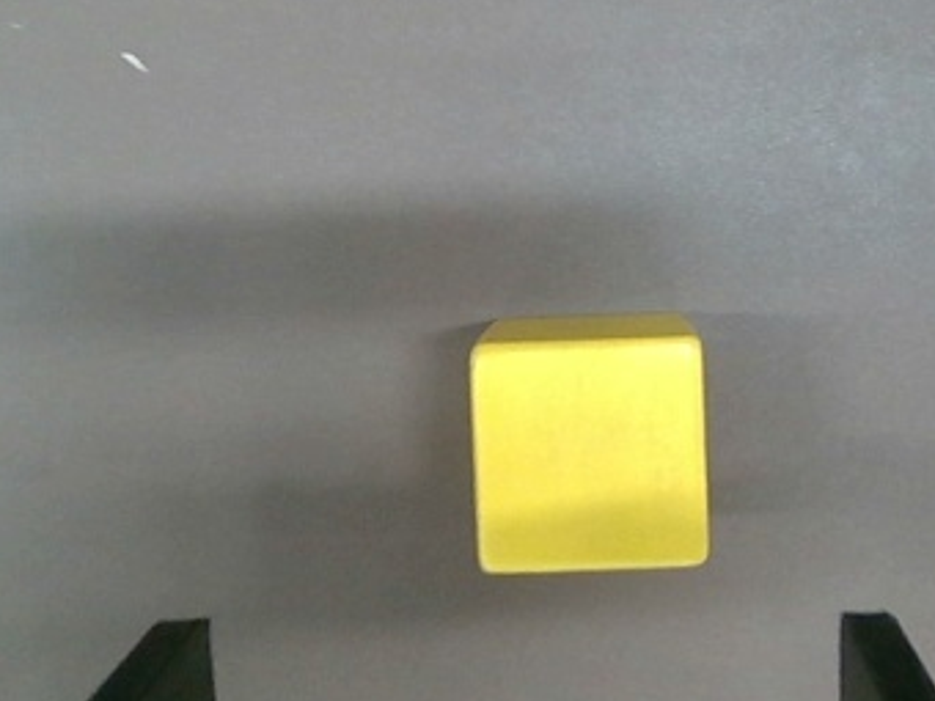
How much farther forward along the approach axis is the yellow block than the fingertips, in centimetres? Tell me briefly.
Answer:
About 6.3 centimetres, forward only.
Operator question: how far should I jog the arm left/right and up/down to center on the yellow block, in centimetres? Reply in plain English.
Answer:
Needs 1.0 centimetres right and 1.1 centimetres up to point at the yellow block.
